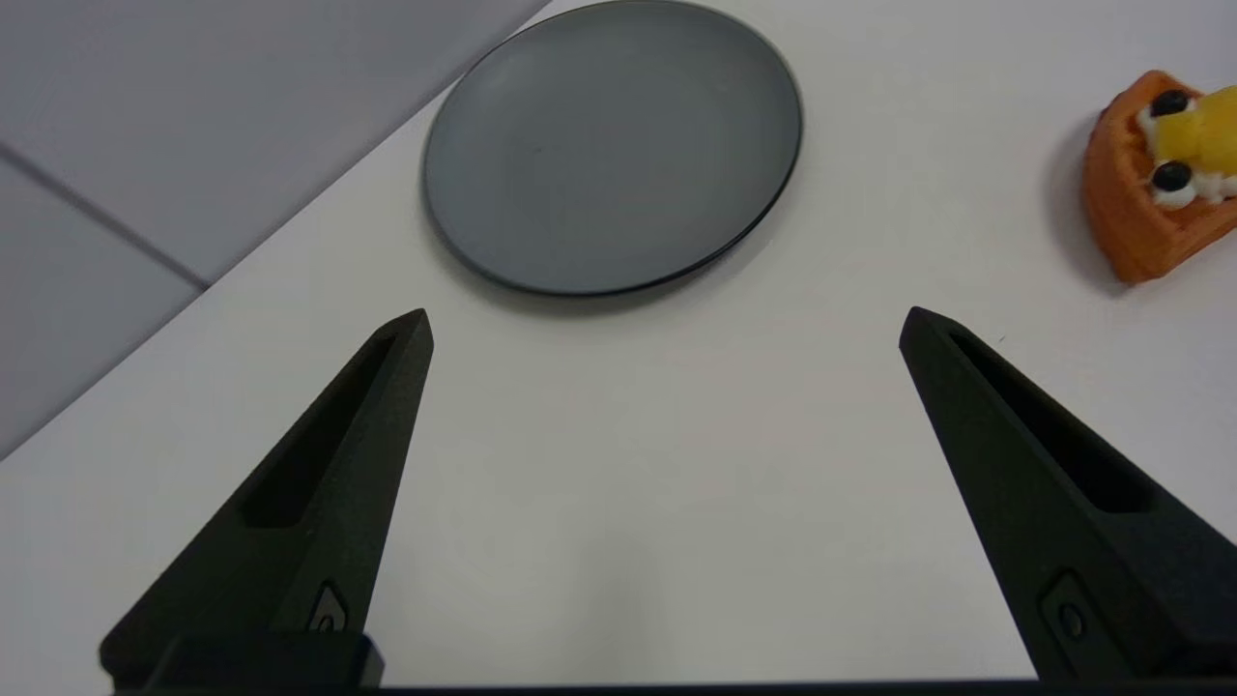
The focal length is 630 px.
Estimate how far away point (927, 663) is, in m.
0.243
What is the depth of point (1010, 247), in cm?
31.4
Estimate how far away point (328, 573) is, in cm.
7.4
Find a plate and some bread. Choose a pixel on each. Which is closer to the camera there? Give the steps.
Plate: at (609, 145), depth ≈ 38.7 cm
Bread: at (1150, 184), depth ≈ 27.7 cm
Comparison: 27.7 < 38.7
Closer: bread
